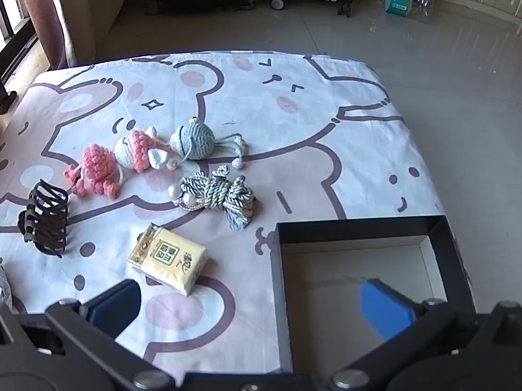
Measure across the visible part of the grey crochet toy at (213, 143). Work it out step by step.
True size ~ 10.2 cm
Opposite edges: (168, 143), (244, 143)
Apparent size = 244 - 168 = 76 px
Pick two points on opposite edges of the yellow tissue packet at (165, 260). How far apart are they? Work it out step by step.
True size ~ 5.3 cm
Opposite edges: (156, 280), (178, 235)
Apparent size = sqrt((178 - 156)**2 + (280 - 235)**2) = 50 px
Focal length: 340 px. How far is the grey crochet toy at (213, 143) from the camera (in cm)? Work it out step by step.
Depth = focal length * true size / apparent size = 340 * 10.2 / 76 = 45.6 cm
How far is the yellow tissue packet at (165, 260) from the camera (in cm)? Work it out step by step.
Depth = focal length * true size / apparent size = 340 * 5.3 / 50 = 36.0 cm
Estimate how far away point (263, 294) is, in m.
0.347
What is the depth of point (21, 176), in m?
0.431
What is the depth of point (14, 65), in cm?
72.6
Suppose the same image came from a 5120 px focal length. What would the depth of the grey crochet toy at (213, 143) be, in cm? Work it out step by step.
Depth = focal length * true size / apparent size = 5120 * 10.2 / 76 = 687.2 cm
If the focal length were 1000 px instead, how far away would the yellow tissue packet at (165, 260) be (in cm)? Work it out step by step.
Depth = focal length * true size / apparent size = 1000 * 5.3 / 50 = 106.0 cm
